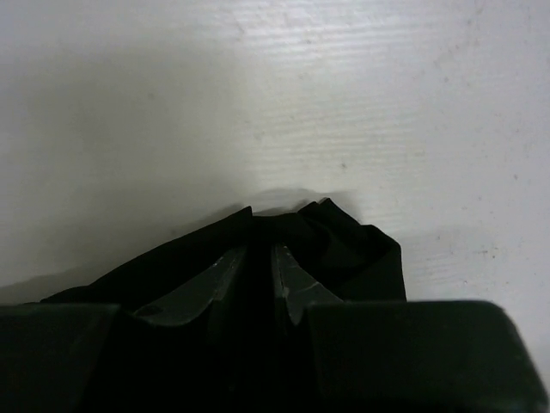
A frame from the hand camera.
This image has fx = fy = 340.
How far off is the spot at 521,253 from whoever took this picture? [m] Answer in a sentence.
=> It's 0.195 meters away.
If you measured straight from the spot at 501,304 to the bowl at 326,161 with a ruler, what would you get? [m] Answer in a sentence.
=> The camera can't see the bowl from here.
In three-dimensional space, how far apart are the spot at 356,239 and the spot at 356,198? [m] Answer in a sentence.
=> They're about 0.020 meters apart.
